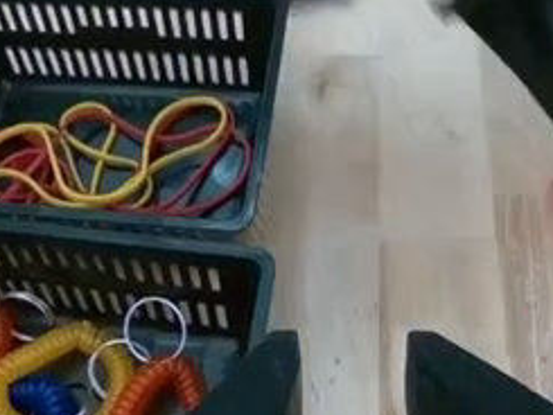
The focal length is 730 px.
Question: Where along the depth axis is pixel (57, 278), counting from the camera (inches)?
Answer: I'd estimate 10.6 inches.

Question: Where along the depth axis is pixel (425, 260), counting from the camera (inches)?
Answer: I'd estimate 11.5 inches.

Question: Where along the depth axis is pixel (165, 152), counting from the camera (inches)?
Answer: I'd estimate 12.8 inches.

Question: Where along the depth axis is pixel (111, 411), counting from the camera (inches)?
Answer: I'd estimate 9.9 inches.

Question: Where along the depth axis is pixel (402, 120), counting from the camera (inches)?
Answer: I'd estimate 12.9 inches.

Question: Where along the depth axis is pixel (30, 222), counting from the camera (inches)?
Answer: I'd estimate 9.9 inches.

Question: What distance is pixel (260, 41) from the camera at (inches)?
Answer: Somewhere near 12.1 inches.

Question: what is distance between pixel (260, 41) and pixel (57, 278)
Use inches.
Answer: It comes to 5.0 inches.

